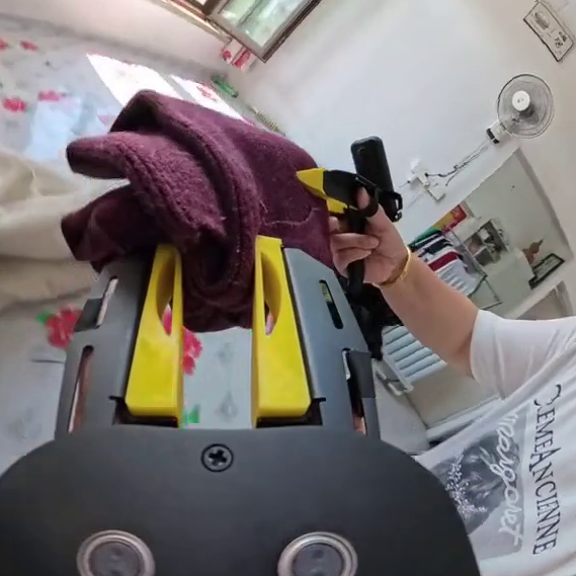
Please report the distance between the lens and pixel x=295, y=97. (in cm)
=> About 180.5 cm.
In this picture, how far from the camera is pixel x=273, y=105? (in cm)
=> About 186.6 cm.
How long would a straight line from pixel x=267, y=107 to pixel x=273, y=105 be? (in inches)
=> About 2.0 in.
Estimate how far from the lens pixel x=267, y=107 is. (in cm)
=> About 188.0 cm.
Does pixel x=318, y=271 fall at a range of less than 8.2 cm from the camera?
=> No.
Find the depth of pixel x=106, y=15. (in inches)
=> About 29.2 in.
